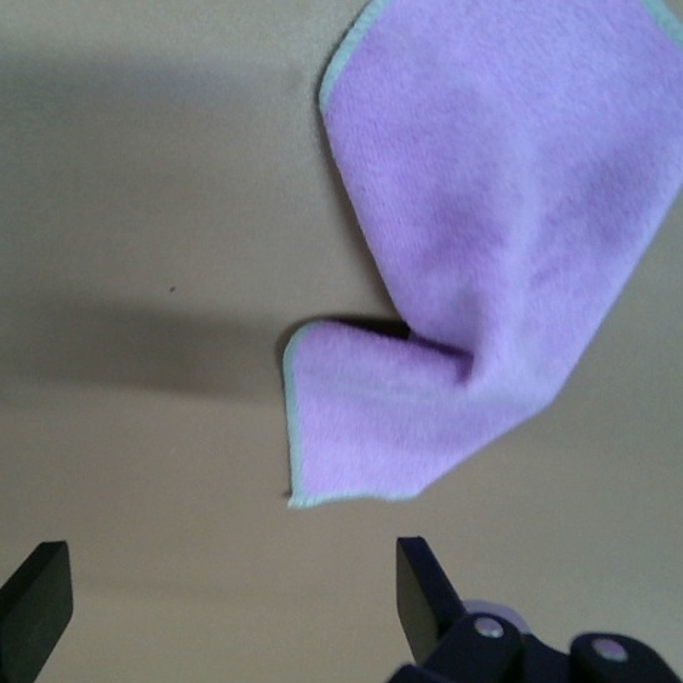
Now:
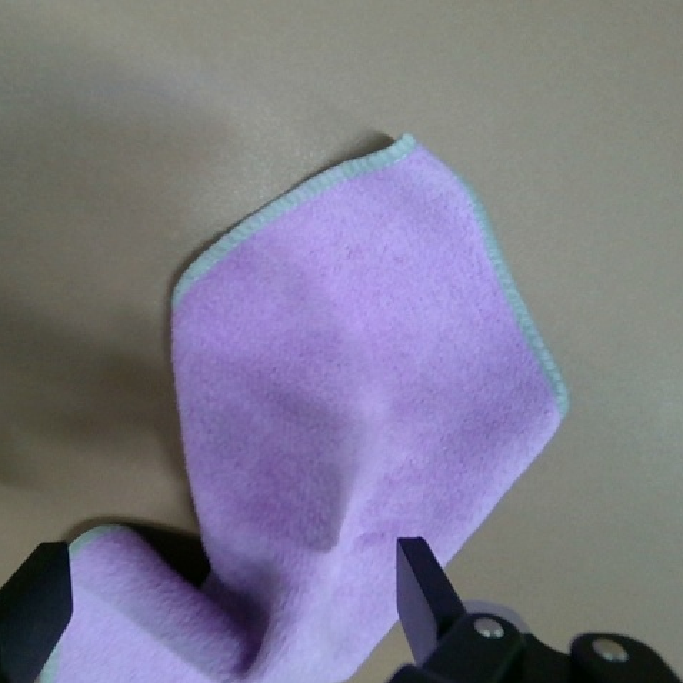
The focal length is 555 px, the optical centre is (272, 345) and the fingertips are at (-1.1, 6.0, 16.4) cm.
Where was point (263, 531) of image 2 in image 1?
[453, 266]
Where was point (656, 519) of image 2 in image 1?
out of view
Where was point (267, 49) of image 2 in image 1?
out of view
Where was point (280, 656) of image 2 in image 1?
[493, 355]
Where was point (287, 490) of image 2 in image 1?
[466, 226]
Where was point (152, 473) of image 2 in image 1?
[340, 270]
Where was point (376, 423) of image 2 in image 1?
[528, 165]
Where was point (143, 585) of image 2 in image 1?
[359, 348]
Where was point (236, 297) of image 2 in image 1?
[376, 80]
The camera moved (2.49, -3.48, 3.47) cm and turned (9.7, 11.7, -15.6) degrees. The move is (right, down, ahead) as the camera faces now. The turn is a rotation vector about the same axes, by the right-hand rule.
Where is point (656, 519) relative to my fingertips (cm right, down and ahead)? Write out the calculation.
Same point in image 1: out of view, so can't triangulate
Estimated depth ≈ 23.3 cm
Right of the camera ≈ 16.4 cm
Down from the camera ≈ 7.4 cm
Offset = (right, down, depth) - fingertips = (16.4, 7.4, 23.3) - (-1.1, 6.0, 16.4) = (17.5, 1.4, 6.9) cm
Between the fingers? no
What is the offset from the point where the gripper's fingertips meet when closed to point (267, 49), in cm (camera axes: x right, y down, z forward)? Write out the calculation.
Same point in image 1: out of view, so can't triangulate
Estimated depth ≈ 16.0 cm
Right of the camera = (x - centre x) · depth / focal length = (267 - 272) · 16.0 / 555 = -0.1 cm
Down from the camera = (y - centre y) · depth / focal length = (49 - 345) · 16.0 / 555 = -8.5 cm
Offset = (right, down, depth) - fingertips = (-0.1, -8.5, 16.0) - (-1.1, 6.0, 16.4) = (1.0, -14.5, -0.4) cm
Between the fingers? no
